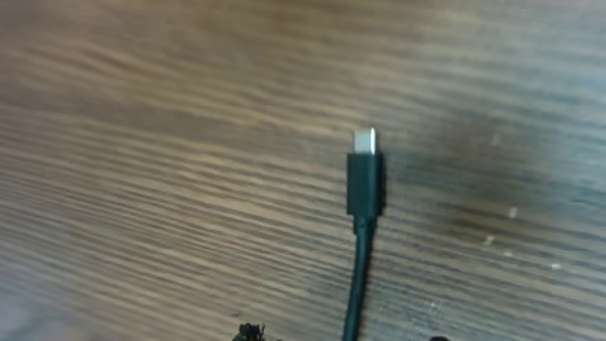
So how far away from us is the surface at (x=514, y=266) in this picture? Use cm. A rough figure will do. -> 14
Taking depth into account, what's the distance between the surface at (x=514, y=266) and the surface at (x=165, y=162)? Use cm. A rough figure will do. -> 13
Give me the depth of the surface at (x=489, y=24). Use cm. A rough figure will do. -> 15
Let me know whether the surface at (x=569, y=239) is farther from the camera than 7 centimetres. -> yes
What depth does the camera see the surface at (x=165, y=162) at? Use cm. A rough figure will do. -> 19
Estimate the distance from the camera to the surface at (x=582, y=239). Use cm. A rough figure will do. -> 14
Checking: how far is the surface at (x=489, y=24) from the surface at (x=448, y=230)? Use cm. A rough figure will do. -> 6
